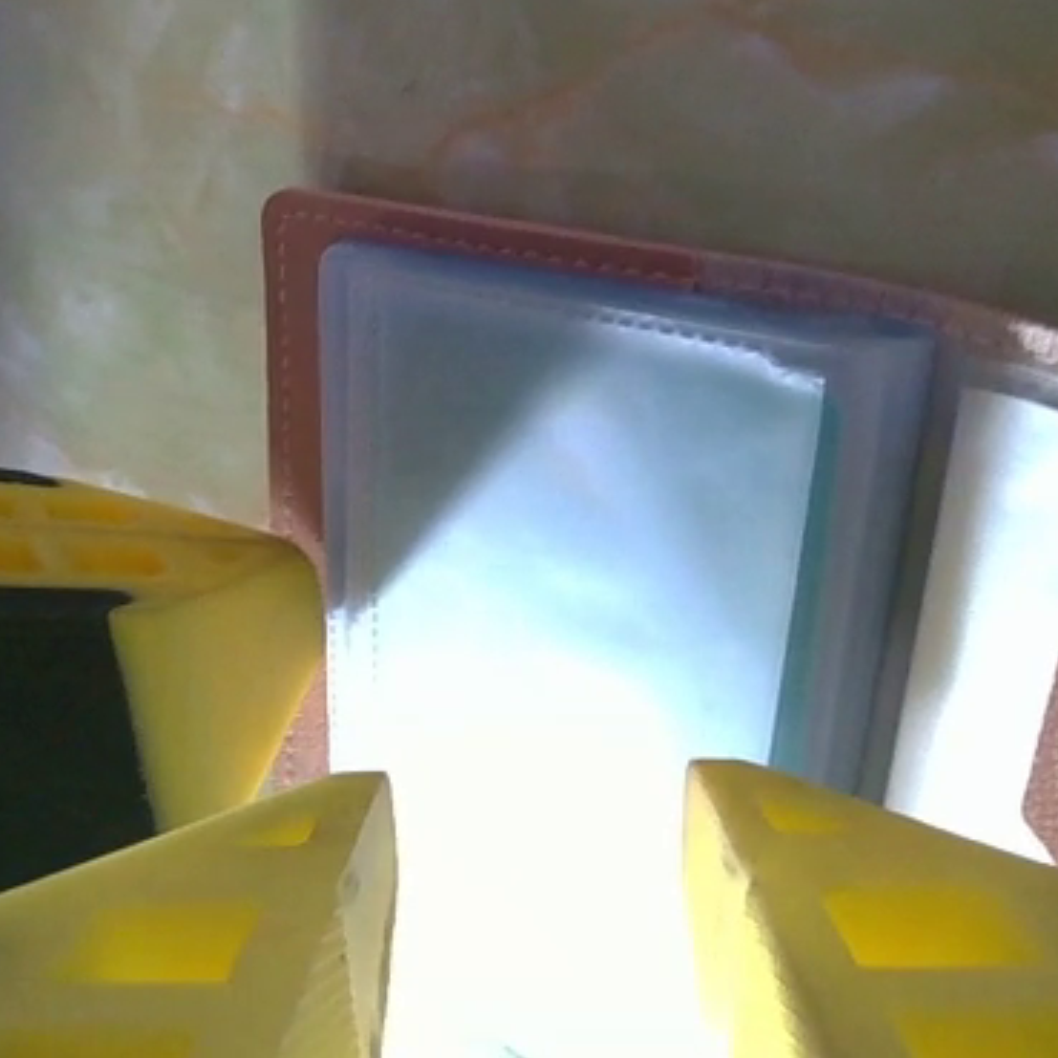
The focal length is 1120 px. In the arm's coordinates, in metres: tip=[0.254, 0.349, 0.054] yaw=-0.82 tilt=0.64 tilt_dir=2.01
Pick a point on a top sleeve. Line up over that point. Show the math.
Top sleeve: pixel (566, 526)
Going straight down, the gripper lands at: (682, 691)
Error right in the picture ≈ -0.013 m
Error up in the picture ≈ 0.015 m
Picture right, in the arm's axes = (cos(yaw), sin(yaw)) = (cos(-0.82), sin(-0.82)) = (0.682, -0.731)
Picture up, in the arm's axes = (-sin(yaw), cos(yaw)) = (0.731, 0.682)
Move = error right × picture right + error up × picture up = -0.013 × (0.682, -0.731) + 0.015 × (0.731, 0.682) = (0.002, 0.020) m
Goal = tip + move = (0.254, 0.349) + (0.002, 0.020) = (0.256, 0.369) m
Length of the move = √(0.002² + 0.020²) = 0.02010 m
Lined up before the move (within 0.02 m)? 0.02010 ≥ 0.02, so no
